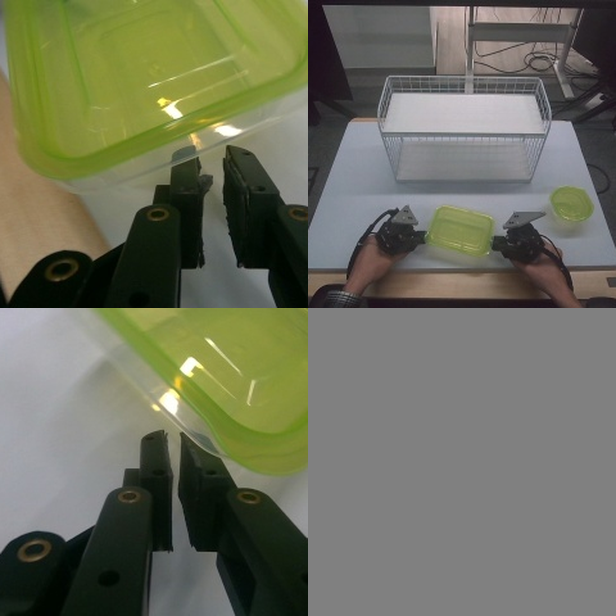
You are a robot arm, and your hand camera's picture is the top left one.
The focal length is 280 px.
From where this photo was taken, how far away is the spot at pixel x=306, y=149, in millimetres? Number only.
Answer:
124
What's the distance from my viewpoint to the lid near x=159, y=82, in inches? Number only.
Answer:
6.5
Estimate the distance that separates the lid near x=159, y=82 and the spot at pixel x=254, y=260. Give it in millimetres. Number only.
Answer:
120
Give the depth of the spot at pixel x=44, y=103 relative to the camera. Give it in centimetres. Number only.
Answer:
18.1
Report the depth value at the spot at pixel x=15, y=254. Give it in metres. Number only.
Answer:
0.152
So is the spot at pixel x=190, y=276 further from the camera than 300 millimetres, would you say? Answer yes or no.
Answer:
No
